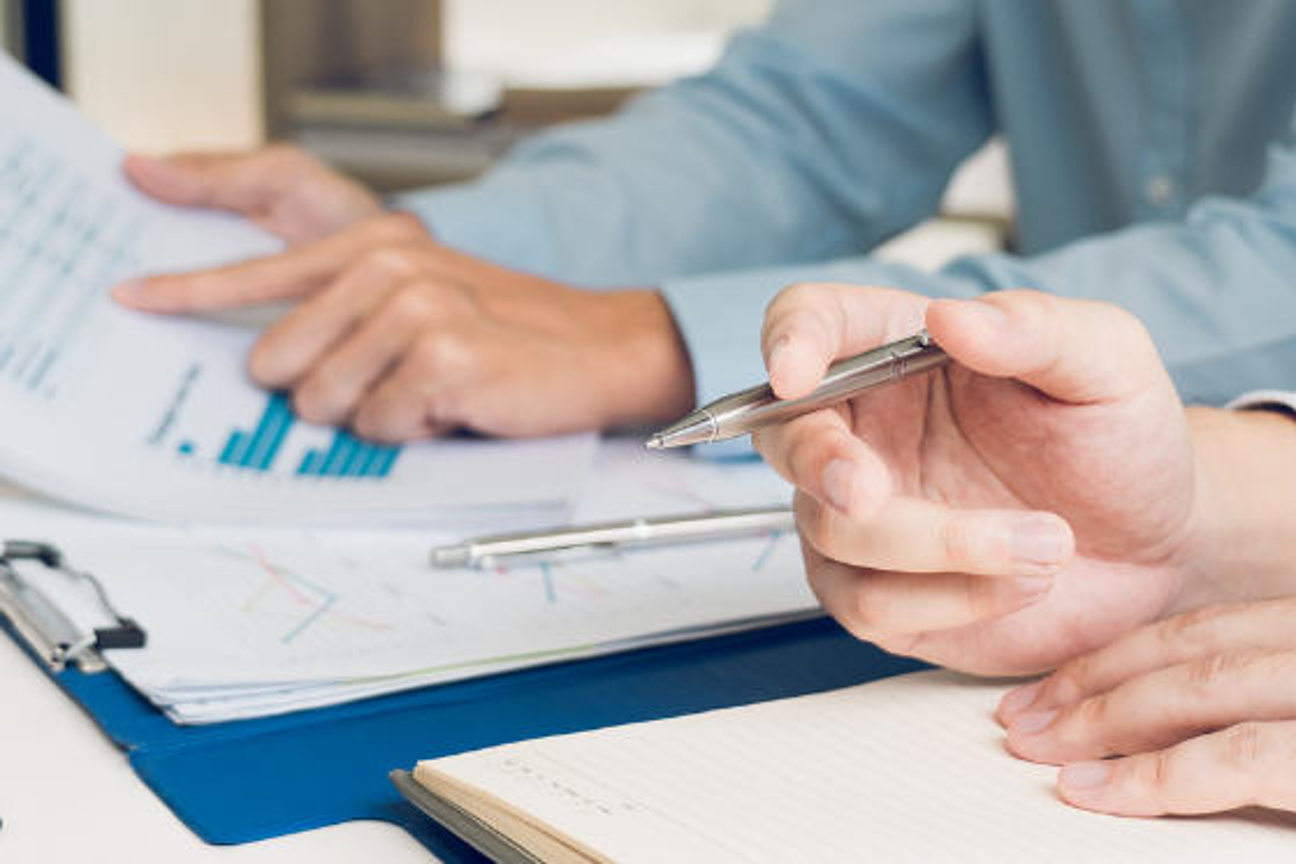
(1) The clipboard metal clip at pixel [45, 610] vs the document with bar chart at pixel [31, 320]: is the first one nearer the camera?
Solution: Yes.
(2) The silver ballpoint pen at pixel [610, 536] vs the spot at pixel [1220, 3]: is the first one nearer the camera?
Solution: Yes.
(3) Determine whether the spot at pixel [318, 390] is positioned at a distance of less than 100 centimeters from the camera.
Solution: Yes.
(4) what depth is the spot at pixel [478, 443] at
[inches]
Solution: 30.8 inches.
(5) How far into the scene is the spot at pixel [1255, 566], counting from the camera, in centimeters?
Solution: 59.6 centimeters.
